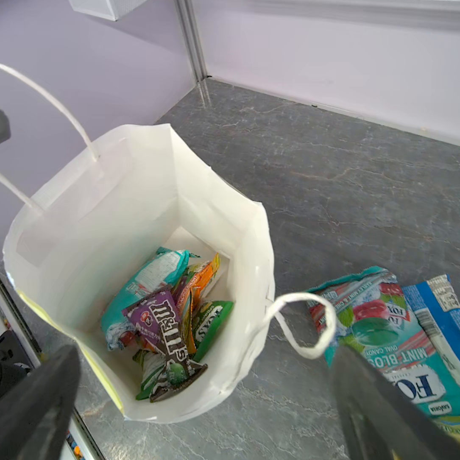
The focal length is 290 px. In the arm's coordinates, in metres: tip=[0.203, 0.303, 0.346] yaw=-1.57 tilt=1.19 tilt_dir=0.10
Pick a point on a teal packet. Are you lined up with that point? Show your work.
Teal packet: at (376, 321)
Going straight down, the gripper lands at: (271, 438)
Gap right in the picture ≈ 0.148 m
Gap up in the picture ≈ 0.107 m
Picture right, in the arm's axes = (cos(yaw), sin(yaw)) = (cos(-1.57), sin(-1.57)) = (0.001, -1.000)
Picture up, in the arm's axes = (-sin(yaw), cos(yaw)) = (1.000, 0.001)
Move = gap right × picture right + gap up × picture up = 0.148 × (0.001, -1.000) + 0.107 × (1.000, 0.001) = (0.107, -0.148) m
New position = tip + move = (0.203, 0.303) + (0.107, -0.148) = (0.310, 0.155) m
Distance to move = √(0.107² + (-0.148)²) = 0.183 m
Lined up (within 0.02 m)? 0.183 ≥ 0.02, so no
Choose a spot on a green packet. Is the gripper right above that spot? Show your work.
Green packet: at (213, 312)
Going straight down, the gripper lands at: (271, 438)
Gap right in the picture ≈ -0.046 m
Gap up in the picture ≈ 0.107 m
Picture right, in the arm's axes = (cos(yaw), sin(yaw)) = (cos(-1.57), sin(-1.57)) = (0.001, -1.000)
Picture up, in the arm's axes = (-sin(yaw), cos(yaw)) = (1.000, 0.001)
Move = gap right × picture right + gap up × picture up = -0.046 × (0.001, -1.000) + 0.107 × (1.000, 0.001) = (0.107, 0.046) m
New position = tip + move = (0.203, 0.303) + (0.107, 0.046) = (0.310, 0.349) m
Distance to move = √(0.107² + 0.046²) = 0.116 m
Lined up (within 0.02 m)? 0.116 ≥ 0.02, so no
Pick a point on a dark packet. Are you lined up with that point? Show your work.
Dark packet: at (150, 314)
Going straight down, the gripper lands at: (271, 438)
Gap right in the picture ≈ -0.108 m
Gap up in the picture ≈ 0.095 m
Picture right, in the arm's axes = (cos(yaw), sin(yaw)) = (cos(-1.57), sin(-1.57)) = (0.001, -1.000)
Picture up, in the arm's axes = (-sin(yaw), cos(yaw)) = (1.000, 0.001)
Move = gap right × picture right + gap up × picture up = -0.108 × (0.001, -1.000) + 0.095 × (1.000, 0.001) = (0.095, 0.108) m
New position = tip + move = (0.203, 0.303) + (0.095, 0.108) = (0.298, 0.411) m
Distance to move = √(0.095² + 0.108²) = 0.144 m
Lined up (within 0.02 m)? 0.144 ≥ 0.02, so no
